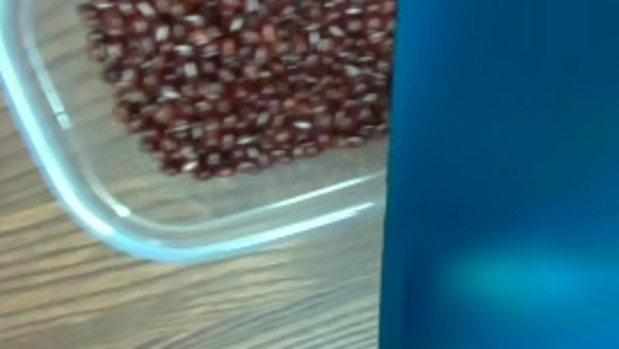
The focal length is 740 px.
* **the spot at (49, 309) z-depth:** 34 centimetres
* **the spot at (348, 58) z-depth:** 25 centimetres
* **the spot at (97, 138) z-depth:** 26 centimetres
* **the spot at (39, 46) z-depth:** 23 centimetres
* **the spot at (74, 204) z-depth:** 24 centimetres
* **the spot at (231, 226) z-depth:** 24 centimetres
* **the spot at (181, 158) depth:** 27 centimetres
* **Distance (the spot at (74, 204), the spot at (39, 46)):** 5 centimetres
